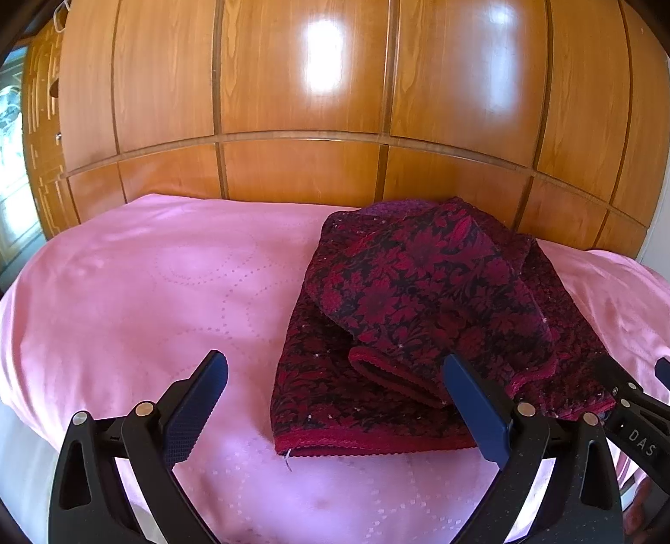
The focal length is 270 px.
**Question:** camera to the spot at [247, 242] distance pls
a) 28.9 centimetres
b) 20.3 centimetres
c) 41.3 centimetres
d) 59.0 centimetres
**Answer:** c) 41.3 centimetres

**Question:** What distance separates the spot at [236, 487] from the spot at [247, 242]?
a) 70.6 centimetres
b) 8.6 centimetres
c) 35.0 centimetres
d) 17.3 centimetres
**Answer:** c) 35.0 centimetres

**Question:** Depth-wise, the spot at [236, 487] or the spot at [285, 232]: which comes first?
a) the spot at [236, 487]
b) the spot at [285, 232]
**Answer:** a) the spot at [236, 487]

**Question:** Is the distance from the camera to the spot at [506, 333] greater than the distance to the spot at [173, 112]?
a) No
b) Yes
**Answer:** a) No

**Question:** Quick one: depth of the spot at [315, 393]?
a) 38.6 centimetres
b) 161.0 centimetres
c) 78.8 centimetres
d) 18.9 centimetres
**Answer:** d) 18.9 centimetres

